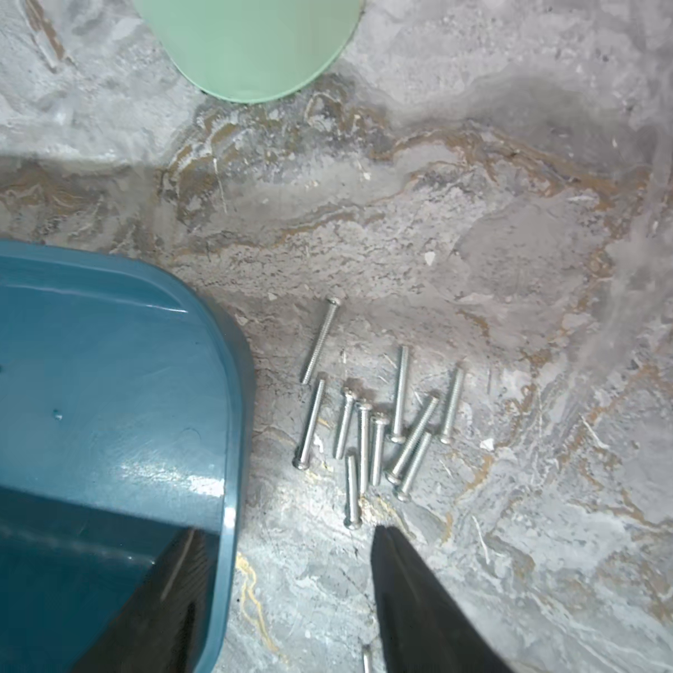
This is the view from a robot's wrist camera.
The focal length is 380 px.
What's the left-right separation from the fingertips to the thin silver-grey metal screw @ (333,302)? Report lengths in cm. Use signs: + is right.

1.8

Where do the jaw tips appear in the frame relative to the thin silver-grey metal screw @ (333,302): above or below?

below

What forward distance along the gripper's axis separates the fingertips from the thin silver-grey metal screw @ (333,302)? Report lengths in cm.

10.9

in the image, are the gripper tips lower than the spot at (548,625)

no

